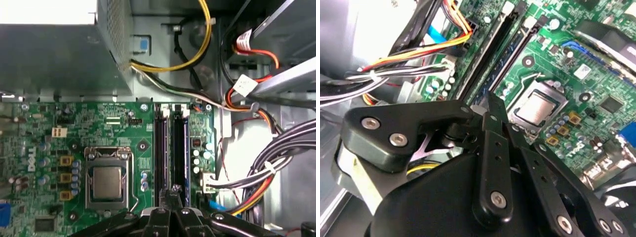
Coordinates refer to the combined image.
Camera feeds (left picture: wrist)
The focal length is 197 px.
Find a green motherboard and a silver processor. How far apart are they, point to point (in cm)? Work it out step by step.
Green motherboard: at (113, 123), depth ≈ 21.8 cm
Silver processor: at (107, 181), depth ≈ 20.7 cm
Difference across the image ≈ 6.2 cm
Depth difference = 21.8 - 20.7 = 1.1 cm
Total distance = sqrt(difference across the image^2 + depth difference^2) = sqrt(6.2^2 + 1.1^2) = 6.3 cm
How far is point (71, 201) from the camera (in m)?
0.210
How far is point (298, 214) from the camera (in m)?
0.234
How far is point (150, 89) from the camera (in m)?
0.232
